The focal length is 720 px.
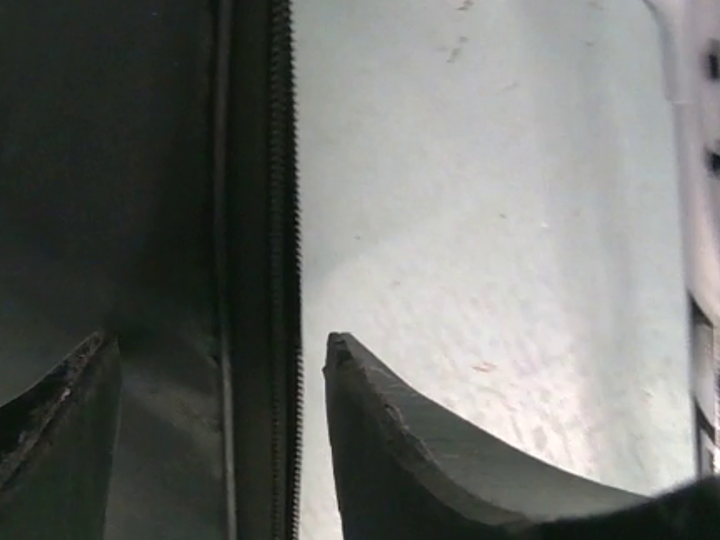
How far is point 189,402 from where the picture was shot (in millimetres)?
167

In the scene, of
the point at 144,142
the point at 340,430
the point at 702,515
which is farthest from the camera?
the point at 144,142

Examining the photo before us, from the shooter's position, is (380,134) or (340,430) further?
(380,134)

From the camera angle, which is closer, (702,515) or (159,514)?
(702,515)

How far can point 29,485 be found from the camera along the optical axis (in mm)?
76

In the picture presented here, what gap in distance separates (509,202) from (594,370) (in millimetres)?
47

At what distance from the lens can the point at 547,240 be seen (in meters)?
0.170

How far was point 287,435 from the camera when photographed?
0.173 meters

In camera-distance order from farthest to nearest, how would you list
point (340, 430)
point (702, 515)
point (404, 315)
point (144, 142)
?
point (404, 315)
point (144, 142)
point (340, 430)
point (702, 515)

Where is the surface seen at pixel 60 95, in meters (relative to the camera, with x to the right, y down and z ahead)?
(-0.064, -0.037, 0.144)

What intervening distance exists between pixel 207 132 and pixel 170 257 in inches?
1.16

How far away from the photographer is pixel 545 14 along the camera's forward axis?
0.155 meters

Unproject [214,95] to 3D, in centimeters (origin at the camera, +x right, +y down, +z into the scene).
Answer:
(-3.1, -3.7, 14.7)

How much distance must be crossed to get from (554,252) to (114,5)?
4.34 inches

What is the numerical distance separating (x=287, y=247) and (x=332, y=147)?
0.024m

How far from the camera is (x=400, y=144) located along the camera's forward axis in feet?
0.522

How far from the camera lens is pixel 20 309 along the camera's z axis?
157mm

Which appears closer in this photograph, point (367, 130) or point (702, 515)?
point (702, 515)

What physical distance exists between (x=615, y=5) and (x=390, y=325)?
0.082 meters

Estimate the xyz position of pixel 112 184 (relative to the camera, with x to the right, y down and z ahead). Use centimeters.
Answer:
(-5.4, -1.9, 15.1)

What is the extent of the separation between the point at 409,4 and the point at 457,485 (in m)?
0.107

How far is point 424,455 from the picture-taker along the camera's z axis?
0.087 metres

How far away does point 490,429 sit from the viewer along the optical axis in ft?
0.600
